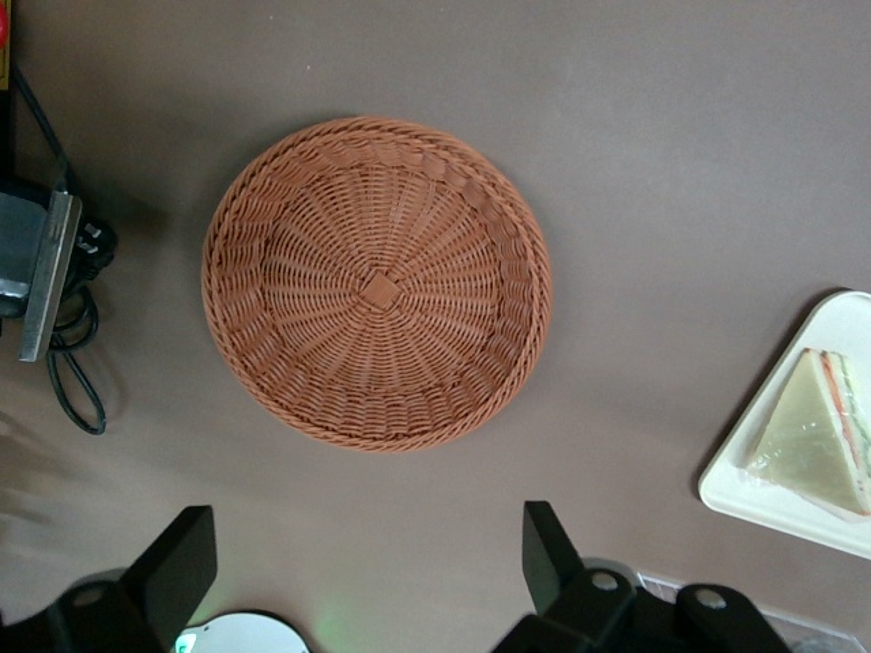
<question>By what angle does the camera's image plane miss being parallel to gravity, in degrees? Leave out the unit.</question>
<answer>68</answer>
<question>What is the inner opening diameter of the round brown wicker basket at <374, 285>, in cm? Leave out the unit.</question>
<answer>27</answer>
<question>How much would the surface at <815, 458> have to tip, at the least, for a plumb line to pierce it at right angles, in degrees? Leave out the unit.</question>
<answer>76</answer>
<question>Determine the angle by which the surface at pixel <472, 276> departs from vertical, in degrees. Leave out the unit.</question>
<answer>89</answer>
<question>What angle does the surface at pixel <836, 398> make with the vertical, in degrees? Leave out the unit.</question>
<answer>41</answer>
